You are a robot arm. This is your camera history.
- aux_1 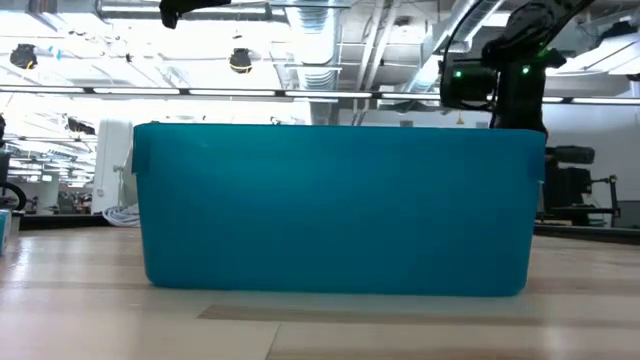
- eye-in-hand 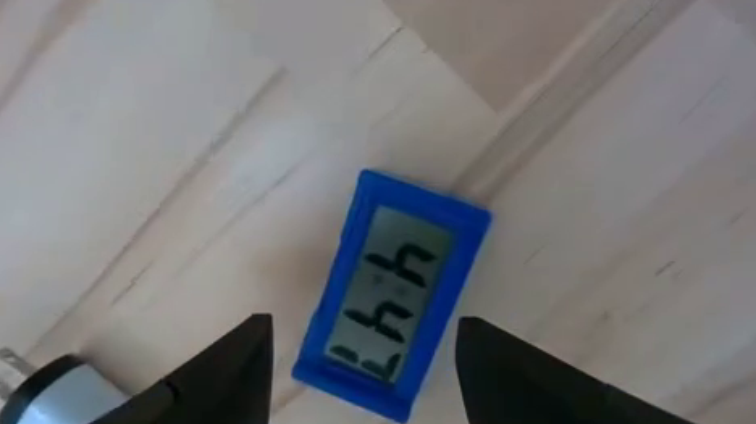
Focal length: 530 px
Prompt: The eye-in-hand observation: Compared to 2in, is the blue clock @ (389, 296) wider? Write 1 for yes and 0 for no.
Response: 0

